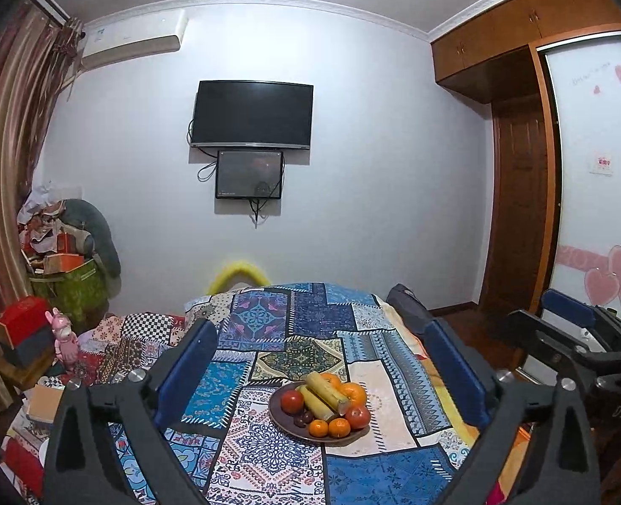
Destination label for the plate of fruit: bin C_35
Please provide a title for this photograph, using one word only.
Bedroom

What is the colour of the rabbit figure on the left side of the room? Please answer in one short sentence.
The rabbit figure is pink.

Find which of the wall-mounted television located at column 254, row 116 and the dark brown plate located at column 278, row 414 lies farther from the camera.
the wall-mounted television

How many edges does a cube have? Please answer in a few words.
Twelve edges

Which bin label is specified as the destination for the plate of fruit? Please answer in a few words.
Bin C_35

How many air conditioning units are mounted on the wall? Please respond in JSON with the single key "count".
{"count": 1}

